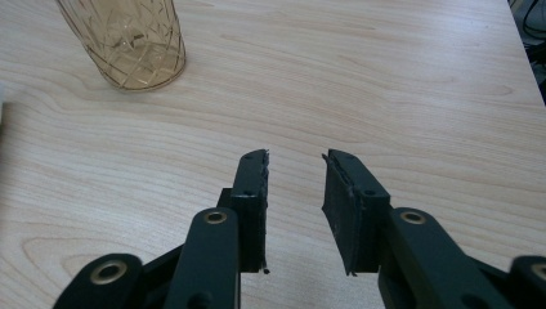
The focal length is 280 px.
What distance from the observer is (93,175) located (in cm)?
17.8

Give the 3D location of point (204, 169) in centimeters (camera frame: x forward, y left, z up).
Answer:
(18.1, 4.4, -1.0)

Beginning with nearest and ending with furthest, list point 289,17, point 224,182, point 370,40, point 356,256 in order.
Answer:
1. point 356,256
2. point 224,182
3. point 370,40
4. point 289,17

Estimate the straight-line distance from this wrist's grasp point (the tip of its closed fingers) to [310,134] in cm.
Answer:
9.0

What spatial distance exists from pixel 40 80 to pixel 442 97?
0.332 meters

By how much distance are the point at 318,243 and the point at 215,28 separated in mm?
234

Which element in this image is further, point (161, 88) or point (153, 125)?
point (161, 88)

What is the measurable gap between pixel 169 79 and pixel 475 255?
239 millimetres

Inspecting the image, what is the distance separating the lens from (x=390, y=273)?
7.1 centimetres

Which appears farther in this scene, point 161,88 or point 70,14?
point 161,88

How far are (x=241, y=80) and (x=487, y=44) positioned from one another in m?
0.235

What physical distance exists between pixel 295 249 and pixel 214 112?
11.7 centimetres

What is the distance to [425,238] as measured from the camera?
63 millimetres

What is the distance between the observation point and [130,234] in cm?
15.5

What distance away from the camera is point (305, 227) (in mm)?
157

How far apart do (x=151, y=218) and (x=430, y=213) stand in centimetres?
16.2

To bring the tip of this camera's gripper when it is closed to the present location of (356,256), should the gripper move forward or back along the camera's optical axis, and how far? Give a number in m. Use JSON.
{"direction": "back", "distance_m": 0.033}

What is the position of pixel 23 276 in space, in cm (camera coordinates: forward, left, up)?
(14.3, 12.7, -6.3)

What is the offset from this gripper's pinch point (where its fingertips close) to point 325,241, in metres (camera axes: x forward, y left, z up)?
(0.040, -0.020, -0.041)

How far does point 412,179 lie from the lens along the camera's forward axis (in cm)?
17.5

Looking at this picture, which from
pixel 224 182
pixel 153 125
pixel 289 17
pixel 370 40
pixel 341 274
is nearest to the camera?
pixel 341 274

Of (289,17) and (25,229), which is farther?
(289,17)

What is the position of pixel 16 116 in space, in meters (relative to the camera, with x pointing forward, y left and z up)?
(0.211, 0.195, 0.029)

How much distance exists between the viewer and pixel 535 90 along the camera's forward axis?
8.81 inches

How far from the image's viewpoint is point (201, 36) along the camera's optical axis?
27.4cm

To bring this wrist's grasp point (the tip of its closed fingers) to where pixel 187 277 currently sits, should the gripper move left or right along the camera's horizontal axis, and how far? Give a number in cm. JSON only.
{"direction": "left", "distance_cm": 2.5}

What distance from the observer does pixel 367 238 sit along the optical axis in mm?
77
